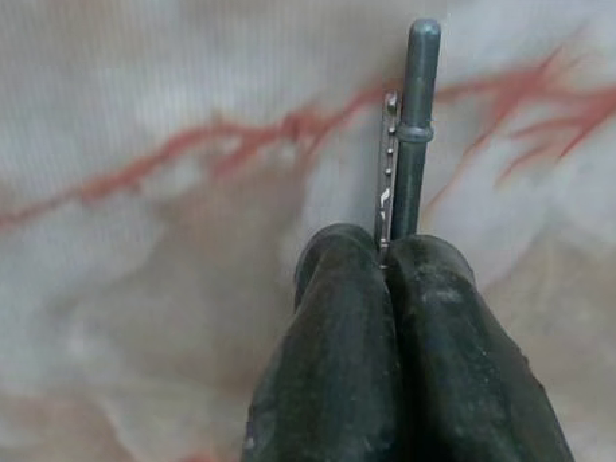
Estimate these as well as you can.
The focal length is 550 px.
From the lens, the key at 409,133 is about 10.1 centimeters away.
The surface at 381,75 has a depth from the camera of 9.8 centimeters.
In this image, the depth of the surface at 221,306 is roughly 12.7 centimeters.
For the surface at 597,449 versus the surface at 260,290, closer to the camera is the surface at 260,290.
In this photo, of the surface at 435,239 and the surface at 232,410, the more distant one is the surface at 232,410.
